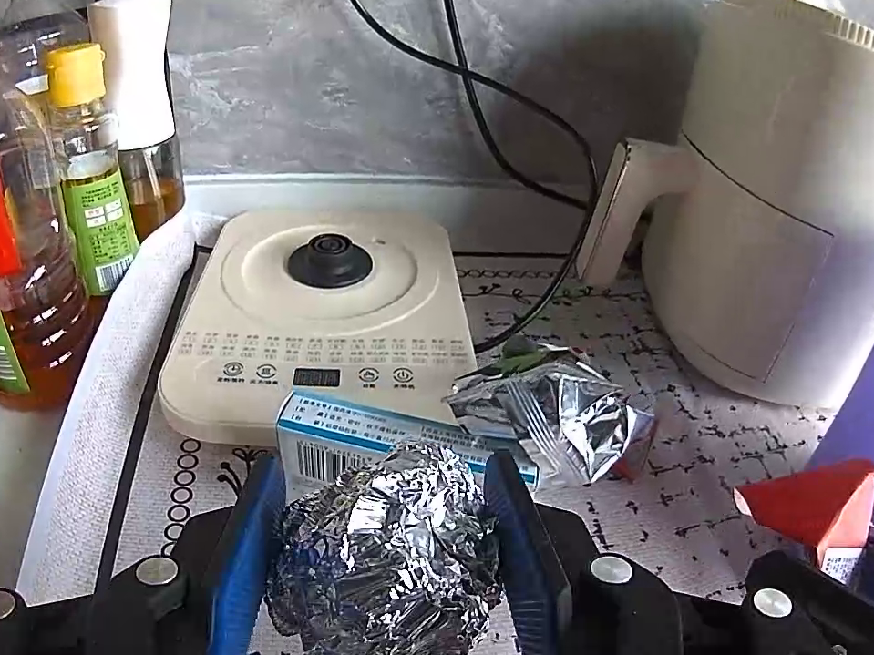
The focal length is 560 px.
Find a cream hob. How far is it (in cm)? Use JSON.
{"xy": [316, 307], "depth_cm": 33.9}
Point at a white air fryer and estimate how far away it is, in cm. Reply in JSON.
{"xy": [810, 196], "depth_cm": 23.6}
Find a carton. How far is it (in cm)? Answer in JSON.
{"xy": [815, 502], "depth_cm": 11.5}
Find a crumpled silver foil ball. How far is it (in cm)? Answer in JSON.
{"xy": [390, 571], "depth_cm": 8.4}
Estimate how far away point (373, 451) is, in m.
0.211
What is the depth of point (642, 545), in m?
0.243
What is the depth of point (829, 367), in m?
0.283
